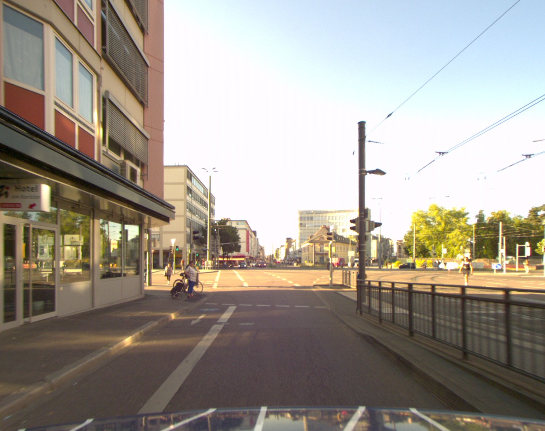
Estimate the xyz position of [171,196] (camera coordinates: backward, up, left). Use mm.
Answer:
(-55537, 3382, 19188)

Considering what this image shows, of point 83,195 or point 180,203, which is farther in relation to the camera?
point 180,203

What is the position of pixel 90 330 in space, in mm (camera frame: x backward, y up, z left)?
(-6223, -2626, 4215)

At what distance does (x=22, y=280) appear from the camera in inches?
221

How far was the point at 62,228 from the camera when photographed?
1607 centimetres

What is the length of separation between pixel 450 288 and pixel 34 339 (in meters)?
20.2

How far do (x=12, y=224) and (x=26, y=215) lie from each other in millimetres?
1093

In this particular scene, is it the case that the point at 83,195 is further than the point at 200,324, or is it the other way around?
the point at 200,324

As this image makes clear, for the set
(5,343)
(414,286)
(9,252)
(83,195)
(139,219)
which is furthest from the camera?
(414,286)

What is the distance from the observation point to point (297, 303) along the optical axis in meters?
11.2

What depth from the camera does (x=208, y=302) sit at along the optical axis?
39.0ft

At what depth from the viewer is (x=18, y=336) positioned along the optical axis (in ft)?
17.9

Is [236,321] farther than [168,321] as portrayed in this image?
Yes

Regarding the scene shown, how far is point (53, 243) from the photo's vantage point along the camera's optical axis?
696cm

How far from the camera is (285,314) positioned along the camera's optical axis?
29.4ft

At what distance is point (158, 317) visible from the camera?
7.82m

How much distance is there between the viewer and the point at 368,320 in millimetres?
6856

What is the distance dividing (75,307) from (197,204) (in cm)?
5678

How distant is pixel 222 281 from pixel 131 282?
39.6 feet

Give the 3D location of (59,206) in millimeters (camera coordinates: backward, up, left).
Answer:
(-7272, 215, 5381)

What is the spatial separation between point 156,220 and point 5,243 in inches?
219

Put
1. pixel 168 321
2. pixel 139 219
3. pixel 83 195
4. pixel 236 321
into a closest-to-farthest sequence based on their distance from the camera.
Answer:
pixel 83 195 → pixel 168 321 → pixel 236 321 → pixel 139 219

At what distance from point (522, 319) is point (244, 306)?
8696 millimetres
